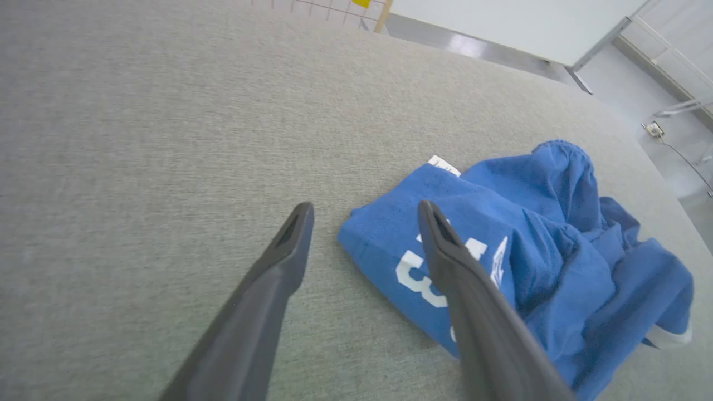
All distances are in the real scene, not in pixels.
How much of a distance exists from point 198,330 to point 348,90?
0.190 metres

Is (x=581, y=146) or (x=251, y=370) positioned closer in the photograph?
(x=251, y=370)

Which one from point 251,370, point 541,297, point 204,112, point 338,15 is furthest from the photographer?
point 338,15

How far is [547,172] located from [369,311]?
0.519 feet

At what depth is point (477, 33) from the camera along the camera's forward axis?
41.81 inches

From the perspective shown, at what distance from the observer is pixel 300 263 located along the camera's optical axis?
0.085 meters

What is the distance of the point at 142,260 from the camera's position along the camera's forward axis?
0.119 metres

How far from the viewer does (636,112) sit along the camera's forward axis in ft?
5.089

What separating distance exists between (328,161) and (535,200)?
0.487 feet

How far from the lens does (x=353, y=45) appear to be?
10.48 inches

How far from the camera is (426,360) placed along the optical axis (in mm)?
143

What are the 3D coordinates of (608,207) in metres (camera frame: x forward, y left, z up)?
(0.221, -0.214, -0.016)

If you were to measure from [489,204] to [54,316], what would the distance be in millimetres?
206

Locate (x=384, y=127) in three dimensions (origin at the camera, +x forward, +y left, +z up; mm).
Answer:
(215, -23, 49)

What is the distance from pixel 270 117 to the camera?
7.17 inches

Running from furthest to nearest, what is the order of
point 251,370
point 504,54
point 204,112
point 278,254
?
point 504,54
point 204,112
point 278,254
point 251,370

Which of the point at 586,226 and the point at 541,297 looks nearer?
the point at 541,297

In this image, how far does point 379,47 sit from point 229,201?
225 millimetres

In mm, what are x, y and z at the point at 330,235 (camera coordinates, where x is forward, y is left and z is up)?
(156, 14, -26)

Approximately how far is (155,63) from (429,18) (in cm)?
104.7

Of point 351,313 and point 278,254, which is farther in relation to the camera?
point 351,313

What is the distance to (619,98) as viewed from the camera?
156.1cm

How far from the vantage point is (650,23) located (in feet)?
6.325
